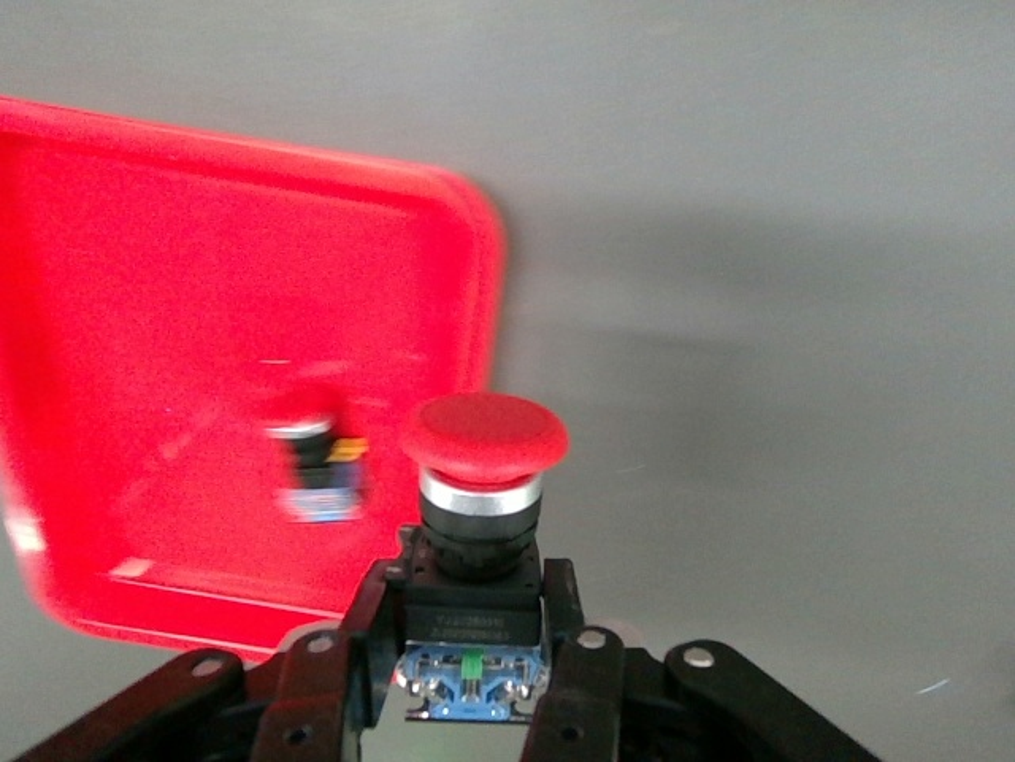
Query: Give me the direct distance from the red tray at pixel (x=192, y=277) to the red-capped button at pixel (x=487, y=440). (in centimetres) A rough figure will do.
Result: About 25 centimetres
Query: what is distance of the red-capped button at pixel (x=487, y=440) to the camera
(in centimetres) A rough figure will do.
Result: About 14 centimetres
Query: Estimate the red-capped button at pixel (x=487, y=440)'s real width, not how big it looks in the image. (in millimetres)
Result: About 38 millimetres
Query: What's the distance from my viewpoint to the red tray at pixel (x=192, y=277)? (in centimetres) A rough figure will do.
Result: About 32 centimetres
